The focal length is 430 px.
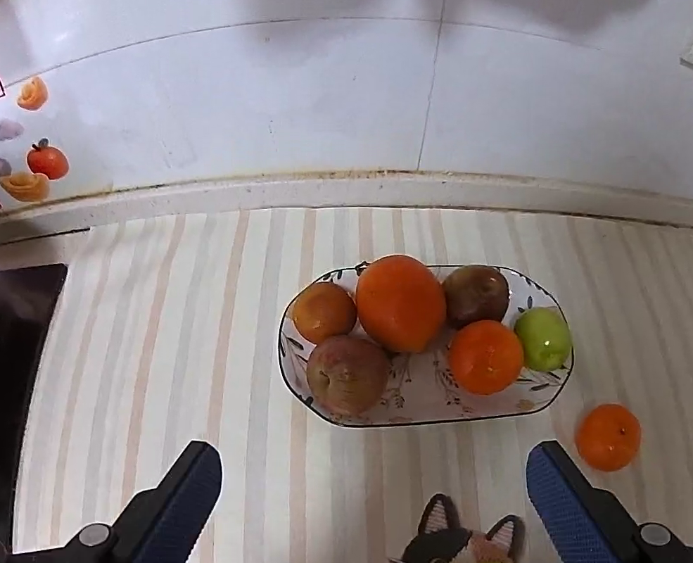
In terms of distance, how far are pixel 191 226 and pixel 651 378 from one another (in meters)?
0.556

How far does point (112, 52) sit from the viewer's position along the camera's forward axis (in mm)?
325

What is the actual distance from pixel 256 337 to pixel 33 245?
1.242 feet

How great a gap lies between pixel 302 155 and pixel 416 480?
346mm

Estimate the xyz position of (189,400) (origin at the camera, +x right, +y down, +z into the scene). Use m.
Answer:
(-0.148, 0.108, 0.373)

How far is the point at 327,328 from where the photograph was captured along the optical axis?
1.171 feet

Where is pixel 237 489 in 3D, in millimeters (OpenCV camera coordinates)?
(-95, 174, 328)

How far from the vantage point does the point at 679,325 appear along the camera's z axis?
16.24 inches

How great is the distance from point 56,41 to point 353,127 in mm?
322

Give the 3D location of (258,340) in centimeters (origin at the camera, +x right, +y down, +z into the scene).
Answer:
(-8.5, 5.6, 40.9)

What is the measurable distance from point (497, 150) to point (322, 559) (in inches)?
17.50

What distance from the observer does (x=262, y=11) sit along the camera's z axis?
0.315 meters

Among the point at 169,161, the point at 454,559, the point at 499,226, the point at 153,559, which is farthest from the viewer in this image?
the point at 499,226

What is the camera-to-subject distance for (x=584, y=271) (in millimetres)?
456

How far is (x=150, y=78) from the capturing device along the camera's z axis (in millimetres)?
357

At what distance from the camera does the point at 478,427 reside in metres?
0.356

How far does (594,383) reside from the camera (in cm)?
37.6

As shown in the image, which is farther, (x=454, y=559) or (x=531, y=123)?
(x=531, y=123)

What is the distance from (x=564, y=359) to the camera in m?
0.345

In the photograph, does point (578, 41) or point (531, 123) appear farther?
point (531, 123)

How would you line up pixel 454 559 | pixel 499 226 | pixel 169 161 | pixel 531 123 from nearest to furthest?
pixel 454 559 < pixel 531 123 < pixel 169 161 < pixel 499 226

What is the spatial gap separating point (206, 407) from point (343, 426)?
0.433 ft

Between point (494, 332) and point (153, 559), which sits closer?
point (153, 559)
